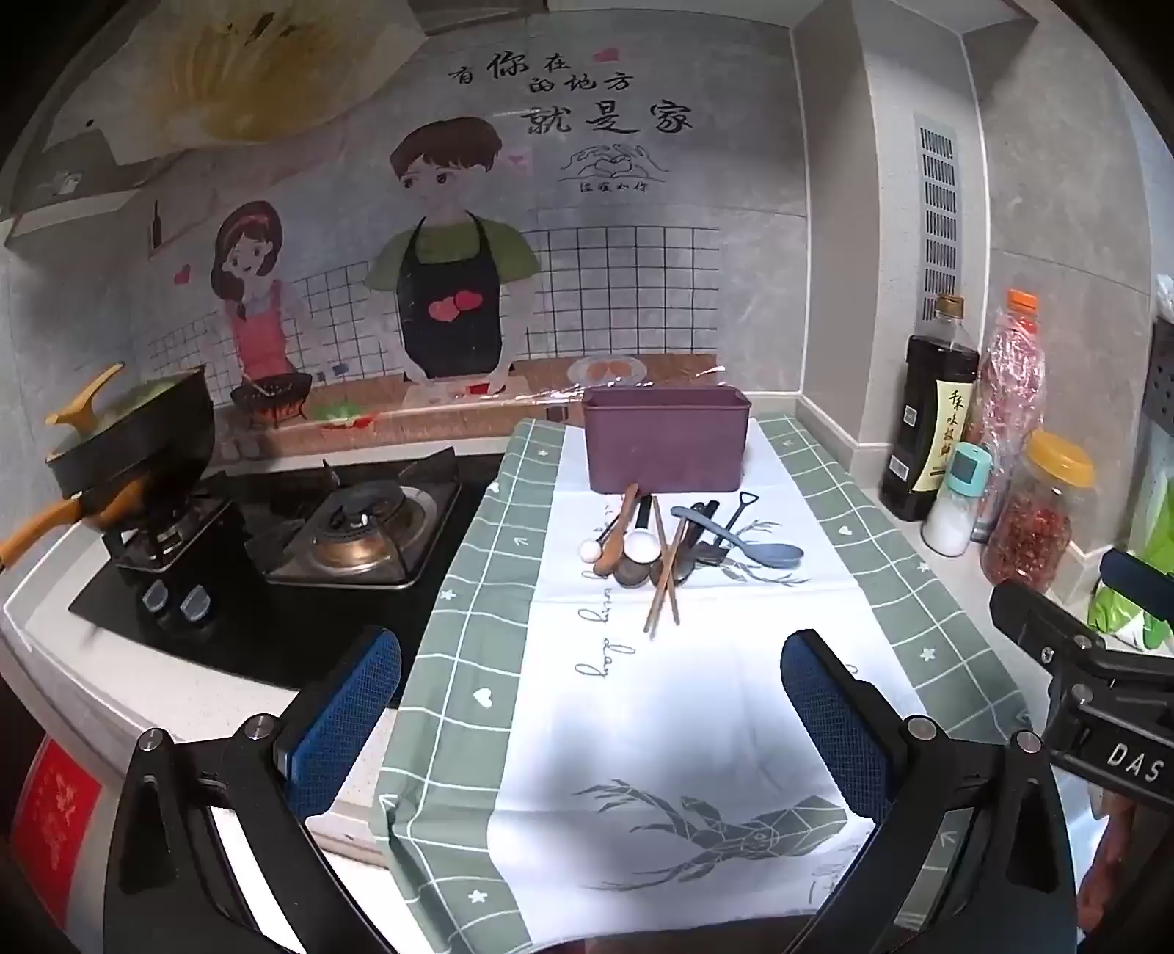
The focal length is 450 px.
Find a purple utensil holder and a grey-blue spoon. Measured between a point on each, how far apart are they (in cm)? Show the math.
Purple utensil holder: pixel (658, 439), depth ≈ 49.4 cm
Grey-blue spoon: pixel (768, 555), depth ≈ 41.1 cm
Difference across the image ≈ 15.4 cm
Depth difference = 49.4 - 41.1 = 8.3 cm
Distance = √(difference across the image² + depth difference²) = √(15.4² + 8.3²) = 17.5 cm
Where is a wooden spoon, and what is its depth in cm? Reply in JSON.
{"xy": [613, 548], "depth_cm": 42.9}
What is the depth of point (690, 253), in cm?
56.9
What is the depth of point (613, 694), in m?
0.30
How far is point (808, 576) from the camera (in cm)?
38.4
